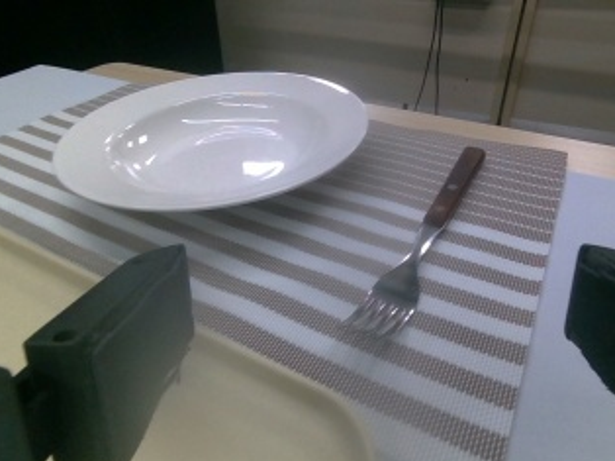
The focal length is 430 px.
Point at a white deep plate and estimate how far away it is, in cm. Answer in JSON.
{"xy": [212, 138], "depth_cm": 34.4}
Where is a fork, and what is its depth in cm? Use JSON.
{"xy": [425, 236], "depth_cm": 24.7}
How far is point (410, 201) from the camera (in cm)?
27.8
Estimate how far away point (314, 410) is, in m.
0.161
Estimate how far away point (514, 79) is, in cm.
130.8
